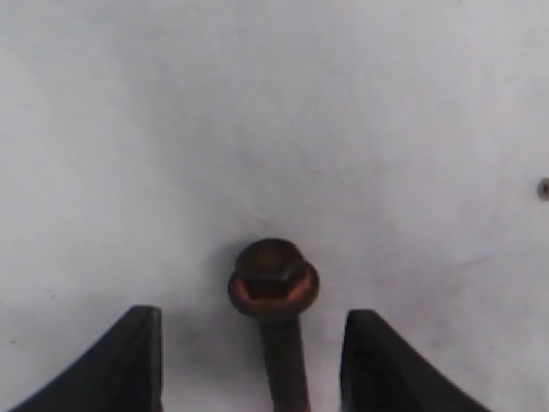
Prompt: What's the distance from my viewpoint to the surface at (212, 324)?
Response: Measured from the camera, the surface at (212, 324) is 0.147 m away.

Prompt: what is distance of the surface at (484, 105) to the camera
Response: The surface at (484, 105) has a depth from the camera of 0.136 m.

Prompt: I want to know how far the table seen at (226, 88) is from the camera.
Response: The z-distance from the camera to the table seen at (226, 88) is 0.122 m.

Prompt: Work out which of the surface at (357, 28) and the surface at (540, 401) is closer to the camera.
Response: Between the surface at (357, 28) and the surface at (540, 401), the one that comes first in depth is the surface at (357, 28).

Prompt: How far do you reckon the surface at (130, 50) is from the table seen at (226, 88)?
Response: Between the surface at (130, 50) and the table seen at (226, 88), the distance is 0.022 m.

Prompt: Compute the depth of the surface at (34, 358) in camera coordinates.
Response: Along the camera's viewing axis, the surface at (34, 358) is 0.141 m out.

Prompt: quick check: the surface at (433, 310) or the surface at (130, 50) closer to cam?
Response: Depth-wise, of the surface at (433, 310) and the surface at (130, 50), the nearer is the surface at (130, 50).

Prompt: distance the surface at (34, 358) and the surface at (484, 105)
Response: In the real scene, the surface at (34, 358) and the surface at (484, 105) are separated by 0.128 m, point to point.

